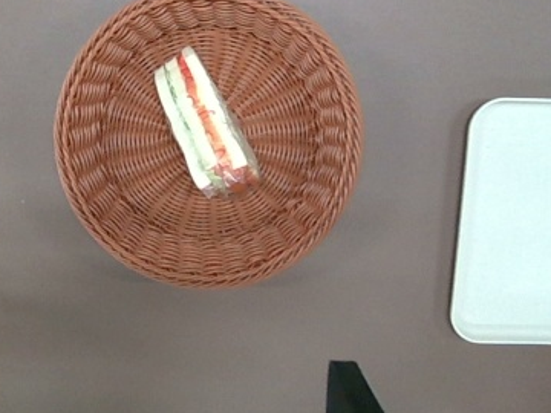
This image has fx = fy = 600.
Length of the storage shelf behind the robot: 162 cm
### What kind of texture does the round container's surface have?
Woven, like wicker

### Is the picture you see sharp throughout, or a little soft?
A little soft

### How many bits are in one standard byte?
Eight bits

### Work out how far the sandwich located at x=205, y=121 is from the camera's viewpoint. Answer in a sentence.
From where the picture was taken, the sandwich located at x=205, y=121 is about 512 mm away.

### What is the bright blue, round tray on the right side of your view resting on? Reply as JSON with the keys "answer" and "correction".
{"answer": "a grey surface", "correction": "the tray is pale whitish, not bright blue, and has straight sides with rounded corners rather than being round"}

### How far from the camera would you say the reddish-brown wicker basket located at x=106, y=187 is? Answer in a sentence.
The picture puts the reddish-brown wicker basket located at x=106, y=187 at a depth of 594 mm.

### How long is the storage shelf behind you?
The storage shelf behind me is 162 cm long.

